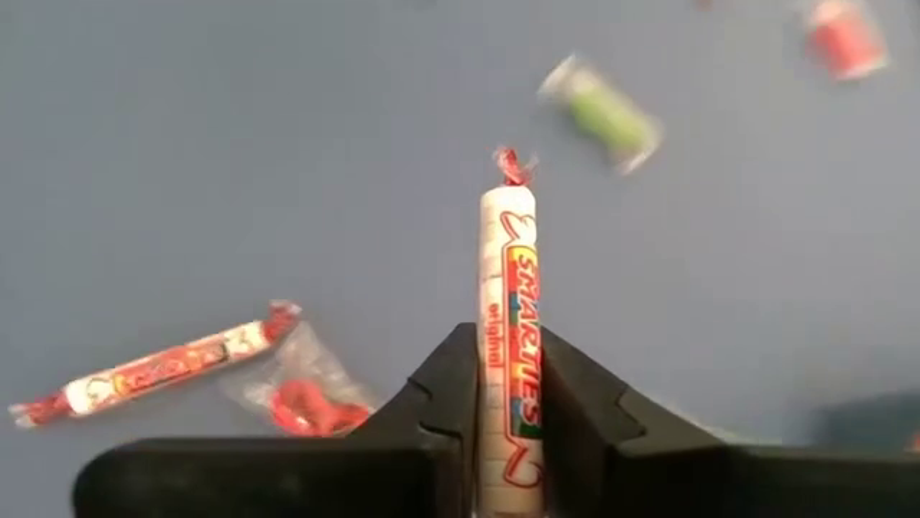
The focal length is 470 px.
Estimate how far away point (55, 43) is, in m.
0.199
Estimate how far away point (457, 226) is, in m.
0.221
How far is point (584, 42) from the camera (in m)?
0.285
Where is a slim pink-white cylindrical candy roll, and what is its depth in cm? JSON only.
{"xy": [509, 491], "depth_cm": 7.5}
